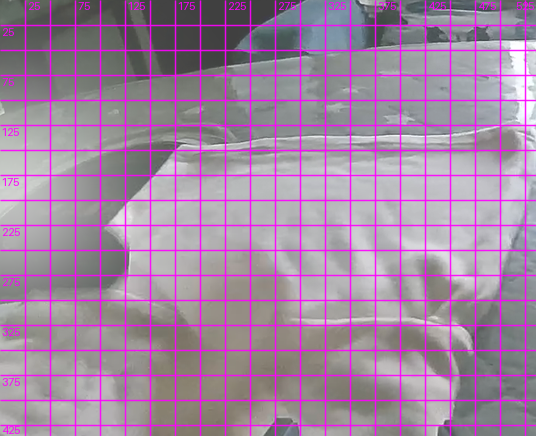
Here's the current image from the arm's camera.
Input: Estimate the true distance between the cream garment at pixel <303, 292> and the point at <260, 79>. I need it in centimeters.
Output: Just about 42.3 centimetres.
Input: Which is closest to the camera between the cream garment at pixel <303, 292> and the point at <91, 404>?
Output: The point at <91, 404>, I think.
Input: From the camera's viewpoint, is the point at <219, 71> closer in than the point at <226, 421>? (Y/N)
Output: N
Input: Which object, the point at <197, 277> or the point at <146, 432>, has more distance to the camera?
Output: Probably the point at <197, 277>.
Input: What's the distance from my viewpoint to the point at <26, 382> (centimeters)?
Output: It's roughly 25.2 centimetres from the lens.
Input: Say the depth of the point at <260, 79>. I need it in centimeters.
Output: Maybe 64.9 centimetres.
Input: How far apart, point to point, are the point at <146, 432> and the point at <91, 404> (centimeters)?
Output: I get 3.2 centimetres.
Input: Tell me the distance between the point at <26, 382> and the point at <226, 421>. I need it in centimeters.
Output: About 11.2 centimetres apart.
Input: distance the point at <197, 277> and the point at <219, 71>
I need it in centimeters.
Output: They're about 48.9 centimetres apart.
